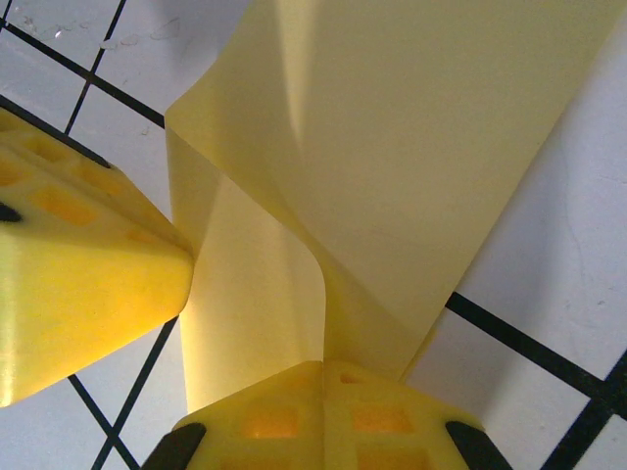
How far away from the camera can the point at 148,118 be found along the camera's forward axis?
0.461 feet

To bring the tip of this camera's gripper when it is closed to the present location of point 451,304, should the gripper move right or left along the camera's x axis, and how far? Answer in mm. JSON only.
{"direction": "right", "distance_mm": 28}

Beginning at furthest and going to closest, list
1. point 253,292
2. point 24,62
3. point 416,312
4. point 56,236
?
point 24,62 → point 253,292 → point 416,312 → point 56,236

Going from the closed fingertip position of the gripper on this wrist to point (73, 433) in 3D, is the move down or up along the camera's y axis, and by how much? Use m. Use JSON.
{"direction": "down", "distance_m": 0.037}

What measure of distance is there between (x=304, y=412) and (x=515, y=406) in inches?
1.70

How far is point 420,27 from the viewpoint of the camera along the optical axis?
0.312 ft

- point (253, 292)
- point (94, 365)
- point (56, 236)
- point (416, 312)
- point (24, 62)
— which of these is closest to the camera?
point (56, 236)

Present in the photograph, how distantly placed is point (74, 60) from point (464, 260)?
0.18 m

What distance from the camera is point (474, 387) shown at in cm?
8.0

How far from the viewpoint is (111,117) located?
0.15 metres

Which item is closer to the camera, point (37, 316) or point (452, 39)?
point (37, 316)

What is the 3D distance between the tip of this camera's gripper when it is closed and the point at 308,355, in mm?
8

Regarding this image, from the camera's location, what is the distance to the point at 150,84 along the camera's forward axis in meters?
0.14

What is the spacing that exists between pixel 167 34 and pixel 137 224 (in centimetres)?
9.5

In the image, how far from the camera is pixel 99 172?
9.4cm

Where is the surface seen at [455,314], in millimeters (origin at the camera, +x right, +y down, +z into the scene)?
(31, 16, 84)

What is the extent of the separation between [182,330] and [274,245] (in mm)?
42

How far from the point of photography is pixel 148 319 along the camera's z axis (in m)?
0.08

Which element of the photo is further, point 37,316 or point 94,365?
point 94,365

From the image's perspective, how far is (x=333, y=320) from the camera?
0.318ft

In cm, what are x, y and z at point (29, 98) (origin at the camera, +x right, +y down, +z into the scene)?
(-13.7, -6.8, 18.5)

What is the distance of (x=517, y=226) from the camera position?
80mm

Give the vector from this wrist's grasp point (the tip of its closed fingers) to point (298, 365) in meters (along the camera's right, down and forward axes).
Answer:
(-0.005, -0.006, -0.007)

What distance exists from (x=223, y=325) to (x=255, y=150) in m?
0.05

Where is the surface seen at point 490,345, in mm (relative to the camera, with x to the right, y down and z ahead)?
(37, 22, 80)

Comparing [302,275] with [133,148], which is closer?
[302,275]

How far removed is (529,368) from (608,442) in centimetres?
1.7
